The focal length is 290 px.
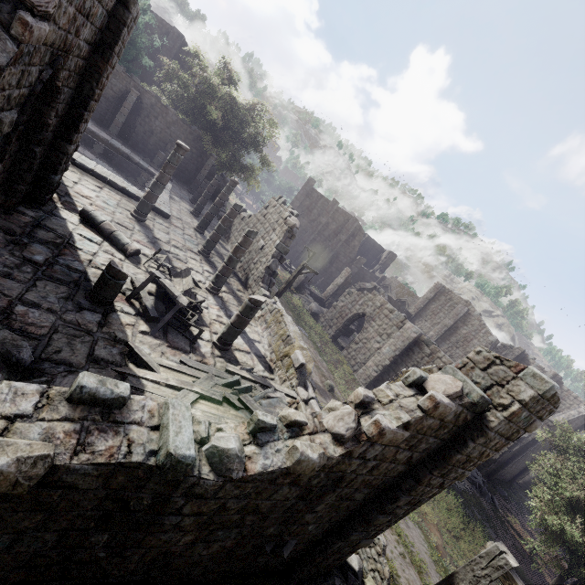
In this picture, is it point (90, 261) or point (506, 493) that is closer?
point (90, 261)

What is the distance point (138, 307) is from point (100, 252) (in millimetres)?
2562

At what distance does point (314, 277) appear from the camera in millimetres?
49875

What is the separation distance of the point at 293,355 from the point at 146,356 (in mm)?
5108

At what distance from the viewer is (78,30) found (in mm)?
6246

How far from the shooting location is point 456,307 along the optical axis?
3912 cm

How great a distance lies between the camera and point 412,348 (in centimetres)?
2048

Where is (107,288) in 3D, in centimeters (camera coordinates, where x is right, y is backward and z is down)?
(-473, -748, -11)

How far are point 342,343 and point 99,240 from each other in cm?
2277

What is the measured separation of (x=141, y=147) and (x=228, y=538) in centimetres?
2950

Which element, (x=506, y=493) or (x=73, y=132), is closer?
(x=73, y=132)

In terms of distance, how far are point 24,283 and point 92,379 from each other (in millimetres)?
5262

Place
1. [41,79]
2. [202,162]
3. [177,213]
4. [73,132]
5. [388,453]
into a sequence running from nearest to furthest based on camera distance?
[388,453] < [41,79] < [73,132] < [177,213] < [202,162]

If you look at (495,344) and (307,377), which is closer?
(307,377)

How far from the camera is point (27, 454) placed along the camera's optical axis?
2639 mm

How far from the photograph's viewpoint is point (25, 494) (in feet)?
9.35

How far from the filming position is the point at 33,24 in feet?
14.4

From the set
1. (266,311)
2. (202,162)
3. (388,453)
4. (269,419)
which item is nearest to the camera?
(269,419)

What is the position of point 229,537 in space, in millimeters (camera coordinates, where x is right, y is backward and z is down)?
(-1041, -4863, 4065)

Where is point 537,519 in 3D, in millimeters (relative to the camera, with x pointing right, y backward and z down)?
(9848, -11781, 9149)

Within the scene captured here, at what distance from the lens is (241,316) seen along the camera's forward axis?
9477mm

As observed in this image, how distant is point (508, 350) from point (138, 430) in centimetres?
5029

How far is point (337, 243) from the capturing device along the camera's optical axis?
47844 millimetres
